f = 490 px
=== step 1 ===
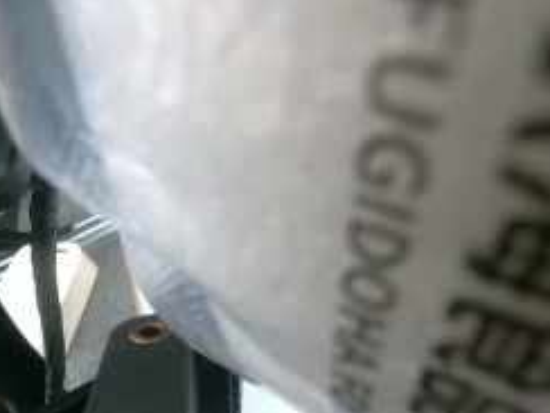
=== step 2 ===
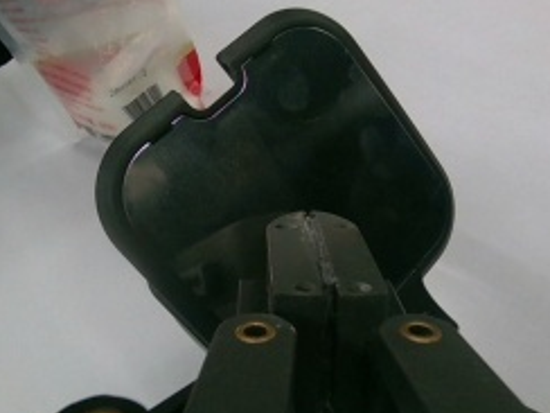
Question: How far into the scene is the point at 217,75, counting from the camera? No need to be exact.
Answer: about 14 in

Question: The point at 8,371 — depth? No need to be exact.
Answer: about 10 in

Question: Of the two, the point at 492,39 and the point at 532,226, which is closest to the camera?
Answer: the point at 532,226

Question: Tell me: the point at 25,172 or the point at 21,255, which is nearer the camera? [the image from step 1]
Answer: the point at 25,172

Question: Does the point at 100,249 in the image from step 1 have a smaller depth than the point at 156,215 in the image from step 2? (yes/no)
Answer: no

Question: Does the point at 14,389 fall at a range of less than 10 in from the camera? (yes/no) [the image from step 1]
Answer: no

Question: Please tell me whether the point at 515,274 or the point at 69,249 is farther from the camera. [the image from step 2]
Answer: the point at 69,249

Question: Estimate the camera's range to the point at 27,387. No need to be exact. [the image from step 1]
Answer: about 14 in

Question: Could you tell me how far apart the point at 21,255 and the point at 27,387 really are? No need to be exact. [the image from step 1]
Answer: about 37 in

